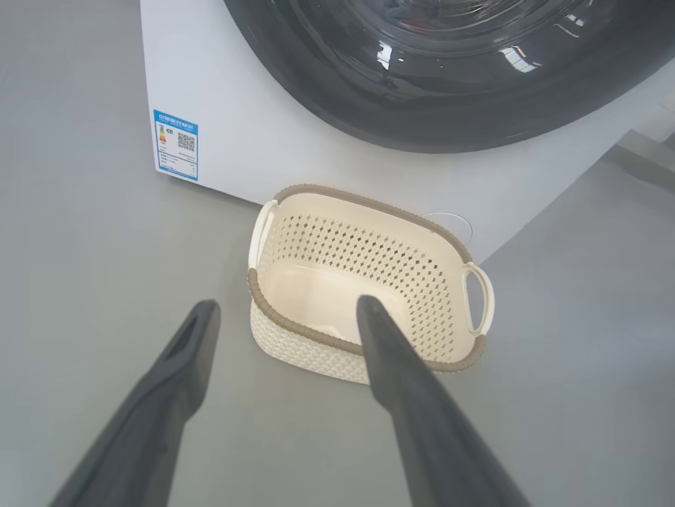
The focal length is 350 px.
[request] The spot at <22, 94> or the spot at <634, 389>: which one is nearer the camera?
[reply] spot at <22, 94>
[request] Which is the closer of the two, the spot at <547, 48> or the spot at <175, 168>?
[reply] spot at <547, 48>
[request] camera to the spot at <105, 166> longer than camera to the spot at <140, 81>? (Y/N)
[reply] N
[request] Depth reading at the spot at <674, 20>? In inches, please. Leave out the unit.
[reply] 11.4
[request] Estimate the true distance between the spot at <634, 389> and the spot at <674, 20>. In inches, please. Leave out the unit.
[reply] 22.8
